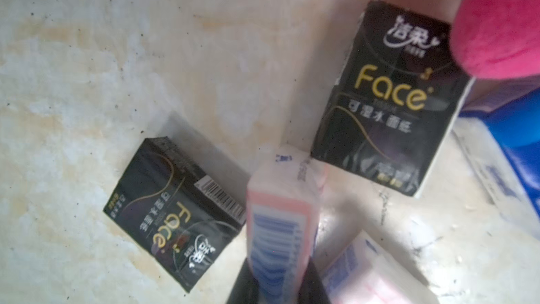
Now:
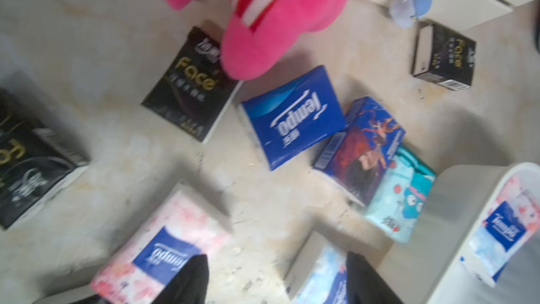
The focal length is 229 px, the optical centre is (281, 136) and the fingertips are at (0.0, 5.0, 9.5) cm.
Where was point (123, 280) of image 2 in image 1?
out of view
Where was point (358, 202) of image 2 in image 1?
out of view
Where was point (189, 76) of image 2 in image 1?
[381, 96]
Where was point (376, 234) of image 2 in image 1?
out of view
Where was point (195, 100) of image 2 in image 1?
[396, 133]
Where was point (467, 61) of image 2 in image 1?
out of view
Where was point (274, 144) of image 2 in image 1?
out of view
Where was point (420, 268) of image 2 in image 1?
out of view
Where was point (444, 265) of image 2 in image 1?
out of view
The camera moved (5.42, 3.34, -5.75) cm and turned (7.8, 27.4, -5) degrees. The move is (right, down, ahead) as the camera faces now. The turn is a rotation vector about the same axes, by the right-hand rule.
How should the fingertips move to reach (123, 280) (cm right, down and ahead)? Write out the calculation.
In image 1: out of view, so can't triangulate
Depth ≈ 14.0 cm
Right of the camera ≈ -9.7 cm
Down from the camera ≈ 8.3 cm
From the fingertips = (right, down, depth) − fingertips = (-9.7, 8.3, 14.0) − (0.0, 5.0, 9.5) = (-9.7, 3.3, 4.5) cm
Between the fingers? no
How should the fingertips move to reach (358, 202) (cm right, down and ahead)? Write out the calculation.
In image 1: out of view, so can't triangulate
Depth ≈ 20.1 cm
Right of the camera ≈ 6.7 cm
Down from the camera ≈ 5.4 cm
From the fingertips = (right, down, depth) − fingertips = (6.7, 5.4, 20.1) − (0.0, 5.0, 9.5) = (6.7, 0.4, 10.6) cm
Between the fingers? no
